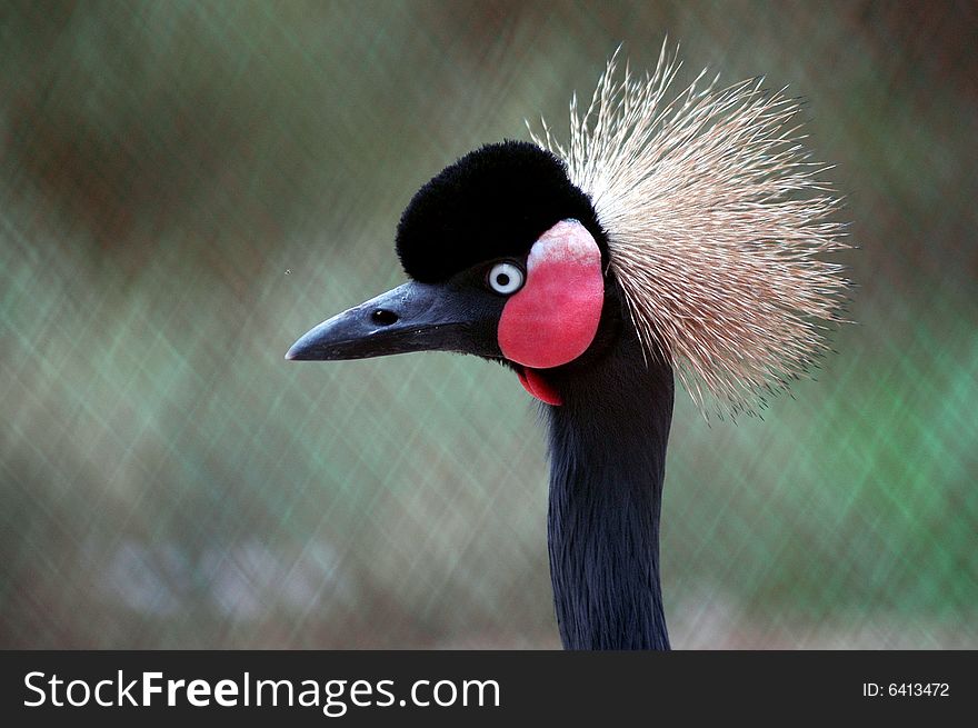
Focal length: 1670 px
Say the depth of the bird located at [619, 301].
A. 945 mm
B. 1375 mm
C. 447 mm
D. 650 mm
D. 650 mm

